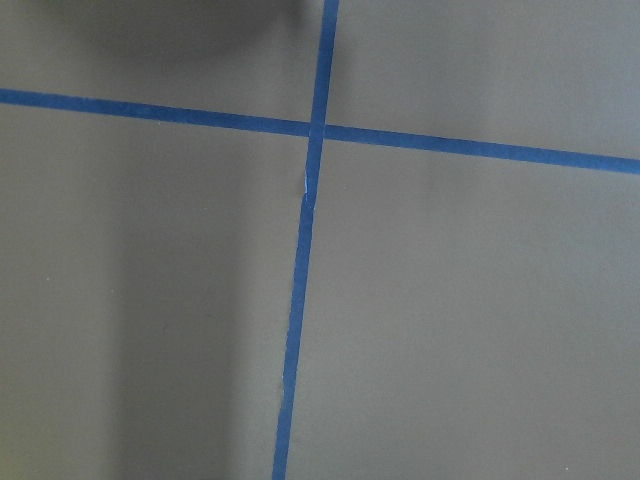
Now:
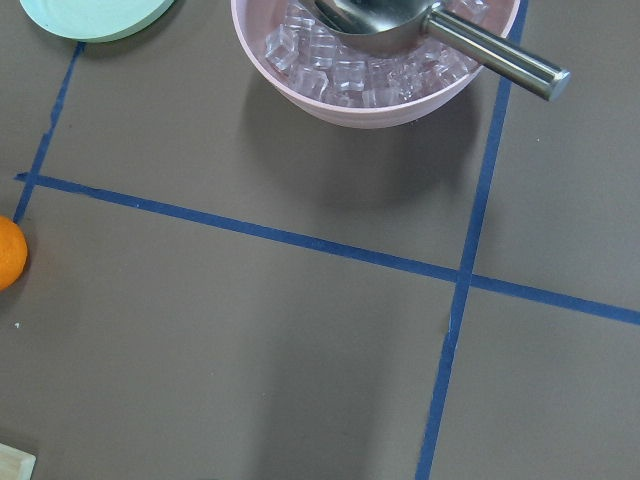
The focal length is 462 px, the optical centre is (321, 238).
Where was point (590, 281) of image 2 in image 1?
[450, 117]
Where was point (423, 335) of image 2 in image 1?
[278, 201]
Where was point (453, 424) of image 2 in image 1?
[319, 287]
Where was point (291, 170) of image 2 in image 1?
[93, 19]
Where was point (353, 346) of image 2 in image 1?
[203, 224]
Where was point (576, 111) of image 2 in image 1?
out of view
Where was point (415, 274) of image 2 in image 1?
[262, 133]
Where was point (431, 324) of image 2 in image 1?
[286, 187]
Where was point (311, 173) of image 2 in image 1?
[119, 20]
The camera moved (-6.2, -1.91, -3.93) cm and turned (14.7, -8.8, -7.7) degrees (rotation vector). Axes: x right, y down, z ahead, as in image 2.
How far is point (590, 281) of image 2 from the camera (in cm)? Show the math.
In image 1: (450, 117)
Lens distortion: small
With the camera's turn undone = (450, 117) rotated by (-14.7, 8.8, 7.7) degrees = (533, 258)
Disparity in x = 533 - 590 = -57 px
Pixels from centre = 533 - 321 = 212 px
Depth = (focal length * move right - pixels from centre * move ahead) / disparity = (462 * (-6.2) - 212 * (-3.93)) / (-57) = (-2864.4 - (-833.16)) / (-57) = -2031.24 / (-57) = 35.6 cm
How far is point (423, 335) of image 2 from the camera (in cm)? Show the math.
In image 1: (278, 201)
Lens distortion: small
With the camera's turn undone = (278, 201) rotated by (-14.7, 8.8, 7.7) degrees = (347, 320)
Disparity in x = 347 - 423 = -76 px
Pixels from centre = 347 - 321 = 26 px
Depth = (focal length * move right - pixels from centre * move ahead) / disparity = (462 * (-6.2) - 26 * (-3.93)) / (-76) = (-2864.4 - (-102.18)) / (-76) = -2762.22 / (-76) = 36.3 cm
